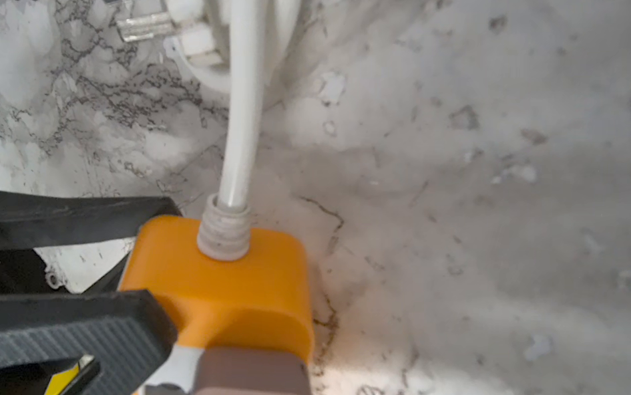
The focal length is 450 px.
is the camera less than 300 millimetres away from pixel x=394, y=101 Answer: yes
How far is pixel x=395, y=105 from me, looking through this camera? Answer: Somewhere near 10 centimetres.
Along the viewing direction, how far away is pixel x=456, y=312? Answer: That's 11 centimetres.
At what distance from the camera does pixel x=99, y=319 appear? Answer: 8 centimetres.
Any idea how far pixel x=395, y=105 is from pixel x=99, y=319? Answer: 8 centimetres or so.
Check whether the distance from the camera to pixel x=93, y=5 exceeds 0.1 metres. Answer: yes
